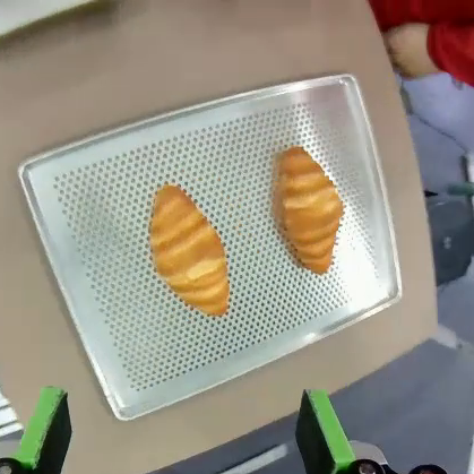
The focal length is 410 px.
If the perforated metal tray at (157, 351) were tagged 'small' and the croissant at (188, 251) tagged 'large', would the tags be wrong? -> yes
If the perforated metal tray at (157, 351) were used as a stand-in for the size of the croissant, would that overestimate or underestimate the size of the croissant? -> overestimate
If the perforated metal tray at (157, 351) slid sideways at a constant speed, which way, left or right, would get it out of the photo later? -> right
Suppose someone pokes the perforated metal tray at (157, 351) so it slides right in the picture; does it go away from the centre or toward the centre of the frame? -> toward the centre
